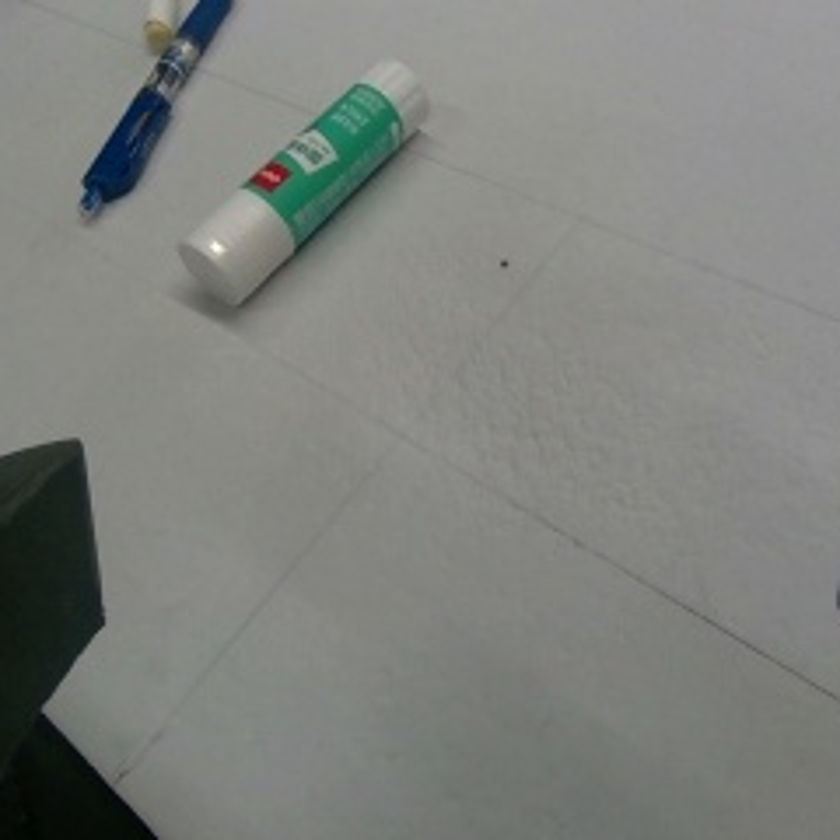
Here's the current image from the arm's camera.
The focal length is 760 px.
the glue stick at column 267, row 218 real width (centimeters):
2.4
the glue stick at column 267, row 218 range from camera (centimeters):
22.8
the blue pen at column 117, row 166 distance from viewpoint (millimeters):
274
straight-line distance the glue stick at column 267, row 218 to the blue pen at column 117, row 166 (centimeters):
8.3
